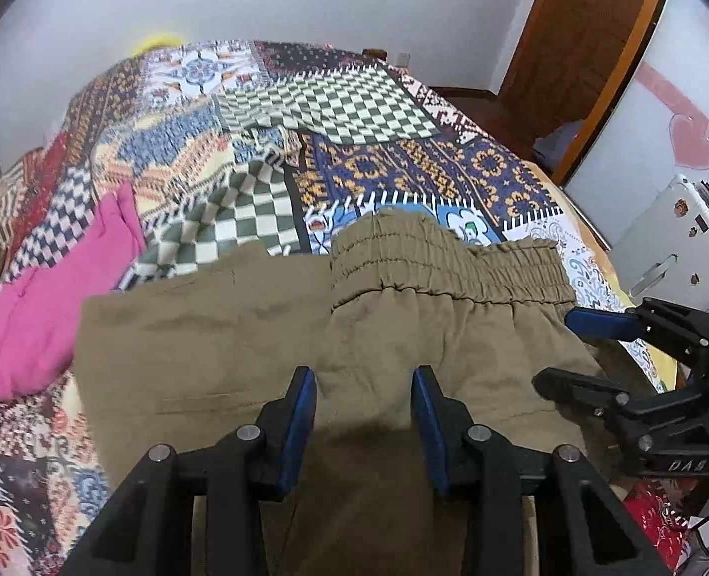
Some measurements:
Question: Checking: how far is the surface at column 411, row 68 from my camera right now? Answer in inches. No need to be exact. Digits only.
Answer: 57

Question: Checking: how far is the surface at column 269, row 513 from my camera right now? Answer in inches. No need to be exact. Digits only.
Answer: 3

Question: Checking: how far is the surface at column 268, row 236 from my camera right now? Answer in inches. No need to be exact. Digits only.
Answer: 8

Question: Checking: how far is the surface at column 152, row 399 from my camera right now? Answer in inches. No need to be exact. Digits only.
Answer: 4

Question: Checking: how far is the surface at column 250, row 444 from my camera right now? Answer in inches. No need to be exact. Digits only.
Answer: 3

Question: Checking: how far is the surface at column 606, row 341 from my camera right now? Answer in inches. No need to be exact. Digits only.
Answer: 6

